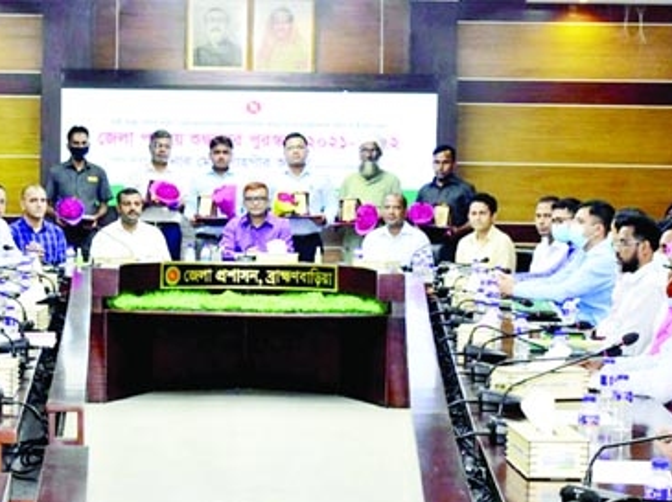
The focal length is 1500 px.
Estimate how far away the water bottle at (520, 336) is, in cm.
511.9
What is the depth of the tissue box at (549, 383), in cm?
418.4
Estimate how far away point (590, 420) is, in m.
3.51
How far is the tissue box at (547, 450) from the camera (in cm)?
319.1
